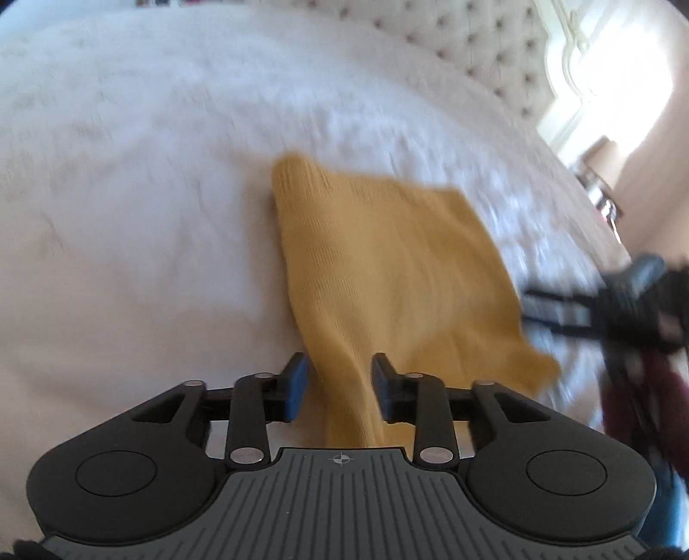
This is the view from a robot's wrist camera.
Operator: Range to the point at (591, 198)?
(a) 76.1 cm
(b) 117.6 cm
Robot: b
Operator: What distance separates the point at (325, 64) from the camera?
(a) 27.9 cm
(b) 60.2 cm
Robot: b
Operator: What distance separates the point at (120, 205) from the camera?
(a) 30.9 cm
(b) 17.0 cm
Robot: b
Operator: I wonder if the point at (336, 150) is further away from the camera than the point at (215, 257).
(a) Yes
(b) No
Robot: a
